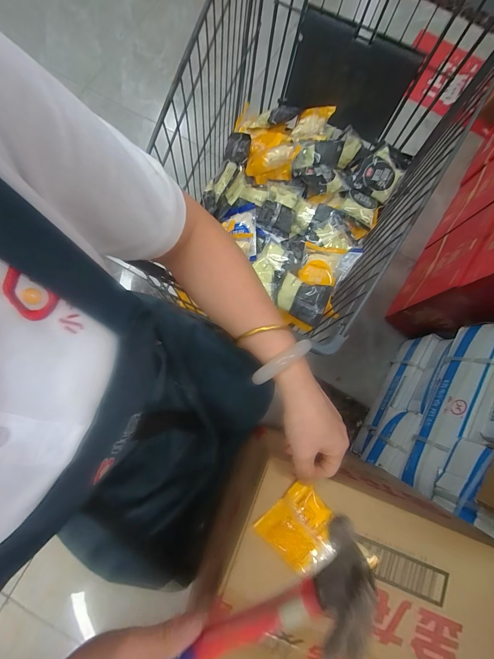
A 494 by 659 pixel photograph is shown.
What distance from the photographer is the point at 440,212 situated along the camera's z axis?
3.721ft

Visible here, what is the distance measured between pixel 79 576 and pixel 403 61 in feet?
5.22

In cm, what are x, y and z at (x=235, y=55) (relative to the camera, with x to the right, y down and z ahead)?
(-2.0, -47.7, 50.4)

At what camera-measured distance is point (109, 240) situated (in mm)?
240

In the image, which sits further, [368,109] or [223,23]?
[368,109]

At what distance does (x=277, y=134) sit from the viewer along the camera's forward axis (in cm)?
60.1

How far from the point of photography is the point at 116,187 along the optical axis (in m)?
0.21

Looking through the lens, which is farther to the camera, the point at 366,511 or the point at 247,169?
the point at 247,169

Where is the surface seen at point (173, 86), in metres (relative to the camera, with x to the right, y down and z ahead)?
(-0.094, -0.311, 0.370)

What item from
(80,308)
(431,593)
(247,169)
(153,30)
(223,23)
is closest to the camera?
(80,308)

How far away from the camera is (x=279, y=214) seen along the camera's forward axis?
21.73 inches

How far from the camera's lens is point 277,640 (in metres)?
0.29

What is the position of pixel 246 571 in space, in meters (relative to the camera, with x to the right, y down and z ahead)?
(-0.001, 0.250, 0.299)

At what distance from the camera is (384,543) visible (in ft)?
1.02

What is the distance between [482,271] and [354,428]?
0.61 meters

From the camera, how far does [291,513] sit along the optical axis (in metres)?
0.31

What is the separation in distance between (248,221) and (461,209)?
3.047 ft

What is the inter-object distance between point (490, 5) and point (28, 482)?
0.86m

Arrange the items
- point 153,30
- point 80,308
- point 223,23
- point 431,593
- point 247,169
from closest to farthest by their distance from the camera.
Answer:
point 80,308
point 431,593
point 223,23
point 247,169
point 153,30

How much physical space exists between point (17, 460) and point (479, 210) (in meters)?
1.19

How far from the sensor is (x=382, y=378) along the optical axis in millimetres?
1019

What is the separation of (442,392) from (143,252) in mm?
742

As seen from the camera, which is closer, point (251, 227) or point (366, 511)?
point (366, 511)
